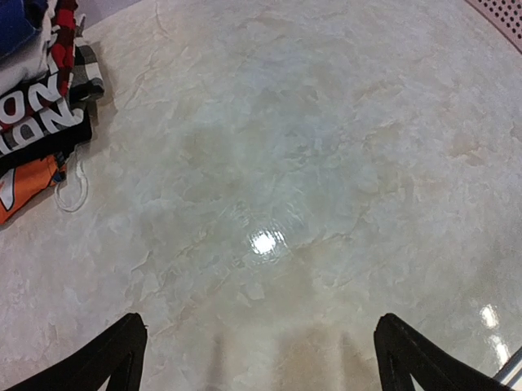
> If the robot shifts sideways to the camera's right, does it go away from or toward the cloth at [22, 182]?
Away from
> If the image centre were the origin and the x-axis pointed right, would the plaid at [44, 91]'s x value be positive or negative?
Negative
